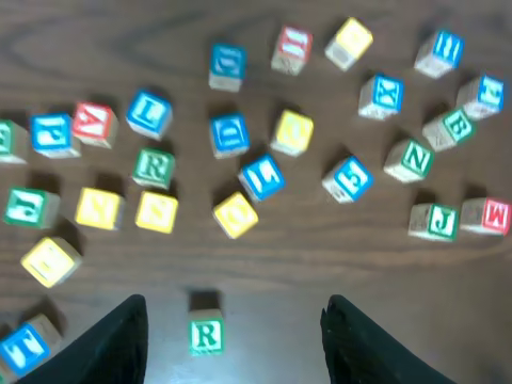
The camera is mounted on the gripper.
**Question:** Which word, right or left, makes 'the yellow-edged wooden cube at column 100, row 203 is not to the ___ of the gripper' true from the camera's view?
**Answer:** right

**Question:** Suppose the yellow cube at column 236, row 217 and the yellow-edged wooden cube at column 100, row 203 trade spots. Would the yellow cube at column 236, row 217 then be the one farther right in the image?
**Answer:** no

